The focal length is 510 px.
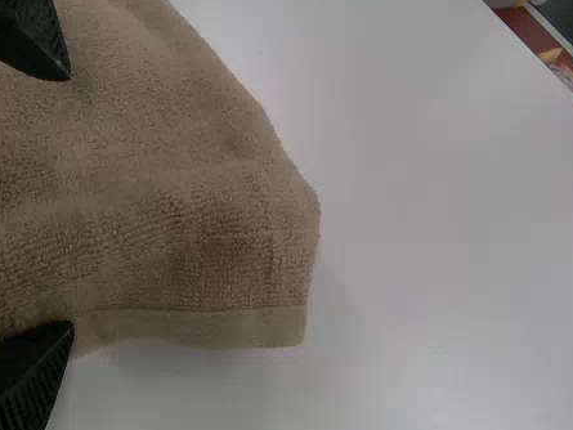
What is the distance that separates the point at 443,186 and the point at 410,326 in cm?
10.6

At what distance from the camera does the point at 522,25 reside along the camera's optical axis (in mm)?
2640

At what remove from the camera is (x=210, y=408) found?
192 millimetres

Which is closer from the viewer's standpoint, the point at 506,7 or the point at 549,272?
the point at 549,272

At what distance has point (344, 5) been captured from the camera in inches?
15.37

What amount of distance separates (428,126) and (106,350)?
0.828ft

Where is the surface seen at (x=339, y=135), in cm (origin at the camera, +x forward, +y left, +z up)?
(30.6, -3.2, 4.8)

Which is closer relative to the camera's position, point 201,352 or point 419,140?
point 201,352

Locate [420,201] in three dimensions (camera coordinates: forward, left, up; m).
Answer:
(0.302, -0.079, 0.008)

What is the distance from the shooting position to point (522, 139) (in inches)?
15.03

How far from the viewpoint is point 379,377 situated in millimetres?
227

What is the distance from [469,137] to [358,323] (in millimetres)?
185

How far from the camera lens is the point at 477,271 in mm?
289

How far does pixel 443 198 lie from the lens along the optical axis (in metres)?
0.312

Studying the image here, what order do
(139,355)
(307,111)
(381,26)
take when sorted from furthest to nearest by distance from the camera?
(381,26), (307,111), (139,355)

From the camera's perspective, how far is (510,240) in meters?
0.314

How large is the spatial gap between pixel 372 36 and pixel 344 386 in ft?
0.878

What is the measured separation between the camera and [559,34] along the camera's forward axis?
2.775 m

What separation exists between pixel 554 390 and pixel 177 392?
0.629 feet

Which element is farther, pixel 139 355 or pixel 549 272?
pixel 549 272

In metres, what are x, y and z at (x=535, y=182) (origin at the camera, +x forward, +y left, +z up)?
(0.359, -0.173, 0.023)

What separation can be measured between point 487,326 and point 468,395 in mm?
44

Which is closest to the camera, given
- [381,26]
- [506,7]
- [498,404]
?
[498,404]
